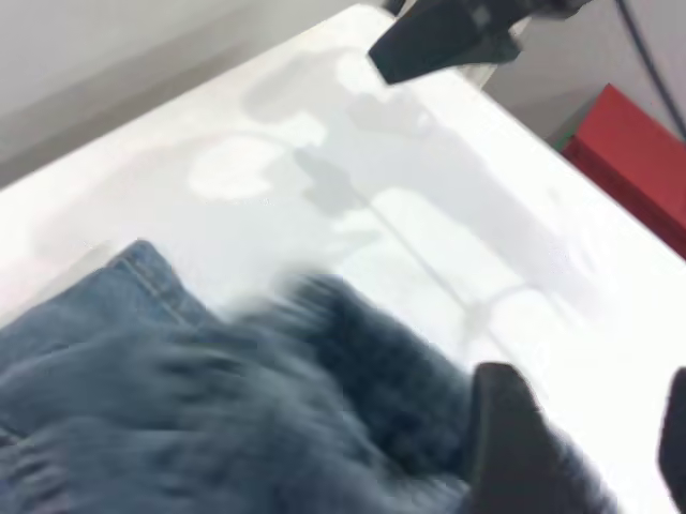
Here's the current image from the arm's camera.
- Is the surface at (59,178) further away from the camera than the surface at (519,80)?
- no
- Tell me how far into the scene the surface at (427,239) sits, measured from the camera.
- About 453 mm from the camera.
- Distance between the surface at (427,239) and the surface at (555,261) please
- That's roughly 116 mm.
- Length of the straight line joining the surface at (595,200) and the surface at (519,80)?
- They're about 679 mm apart.
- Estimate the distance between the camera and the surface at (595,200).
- 570 mm, roughly.
